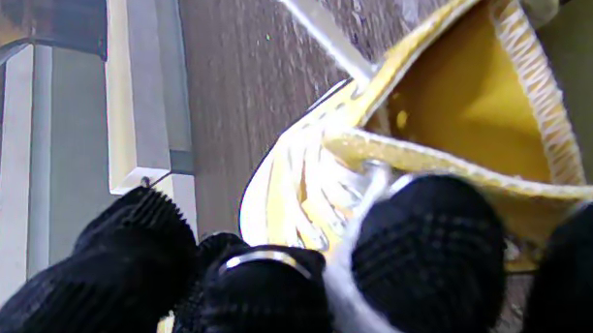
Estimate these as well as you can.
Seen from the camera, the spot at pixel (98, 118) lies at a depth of 55.5 centimeters.
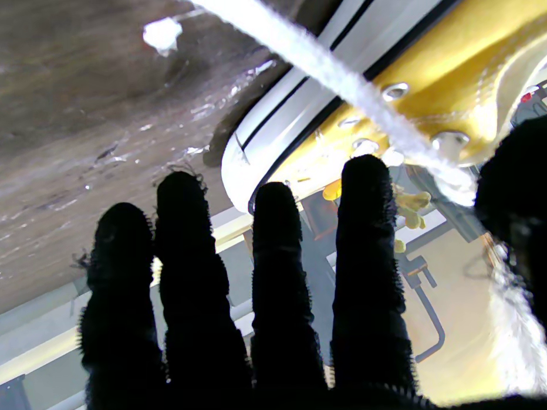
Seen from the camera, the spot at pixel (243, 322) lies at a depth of 49.6 centimeters.
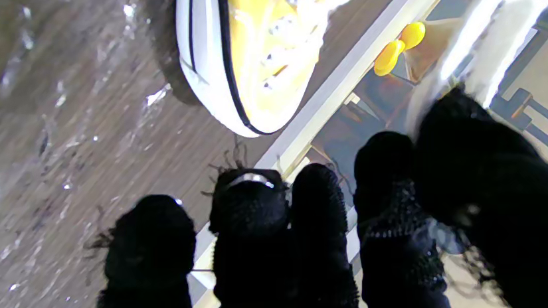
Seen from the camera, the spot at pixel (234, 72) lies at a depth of 15.7 centimeters.
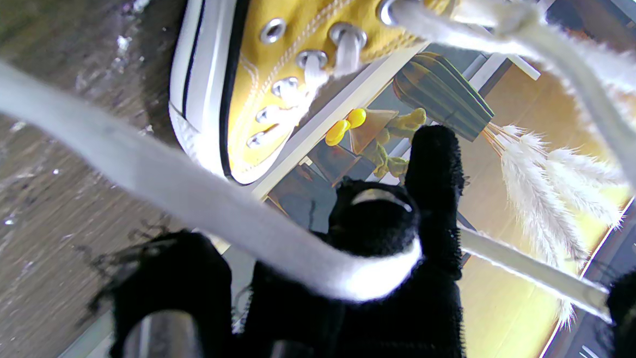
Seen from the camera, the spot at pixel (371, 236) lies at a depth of 8.4 centimeters.
